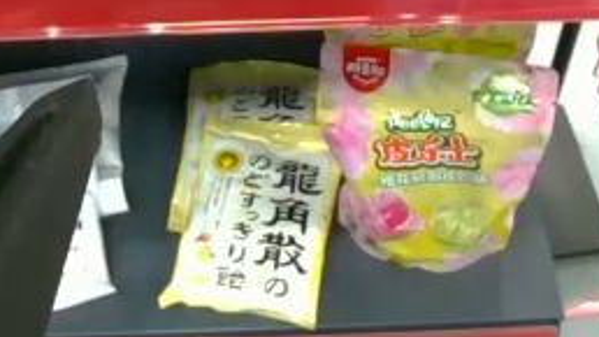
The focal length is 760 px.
Looking at this photo, is point 270,182 farther from the camera than point 583,245?

no

How much distance separates the camera from point 428,331?

63 cm

In this picture, how far from the camera is point 309,17?

31 cm

Which one's further back, point 377,245 or point 414,68?

point 377,245

